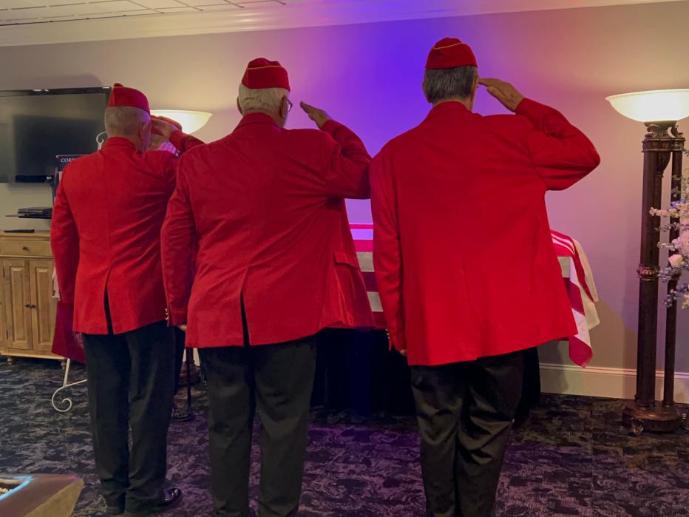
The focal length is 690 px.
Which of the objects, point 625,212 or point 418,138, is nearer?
point 418,138

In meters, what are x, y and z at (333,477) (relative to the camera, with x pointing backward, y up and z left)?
(-2.88, -0.92, 0.04)

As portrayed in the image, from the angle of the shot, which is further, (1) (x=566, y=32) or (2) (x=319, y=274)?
(1) (x=566, y=32)

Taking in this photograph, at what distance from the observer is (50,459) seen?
10.1 ft

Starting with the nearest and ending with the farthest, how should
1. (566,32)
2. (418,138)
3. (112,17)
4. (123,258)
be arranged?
(418,138) → (123,258) → (566,32) → (112,17)

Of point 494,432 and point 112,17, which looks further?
point 112,17

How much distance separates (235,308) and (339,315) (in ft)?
1.07

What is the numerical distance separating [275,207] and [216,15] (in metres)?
2.87

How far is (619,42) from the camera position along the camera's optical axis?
3.81m

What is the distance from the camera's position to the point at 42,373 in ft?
15.0

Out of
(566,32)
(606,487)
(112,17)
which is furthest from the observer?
(112,17)

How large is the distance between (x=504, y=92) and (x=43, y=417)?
9.71ft

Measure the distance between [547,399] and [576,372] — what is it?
10.2 inches

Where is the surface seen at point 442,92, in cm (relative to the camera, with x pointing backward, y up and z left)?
(-197, 47, -28)

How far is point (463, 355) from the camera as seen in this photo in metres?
1.92

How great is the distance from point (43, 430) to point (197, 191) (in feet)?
6.75

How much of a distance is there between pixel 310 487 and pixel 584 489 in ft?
3.58

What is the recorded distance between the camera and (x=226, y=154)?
2.05 metres

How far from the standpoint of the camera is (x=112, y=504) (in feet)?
8.21

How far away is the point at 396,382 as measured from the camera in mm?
3597

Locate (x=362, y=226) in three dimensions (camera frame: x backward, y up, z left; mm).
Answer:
(-4188, 194, -110)

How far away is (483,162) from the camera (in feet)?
6.24

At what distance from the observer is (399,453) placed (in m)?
3.12
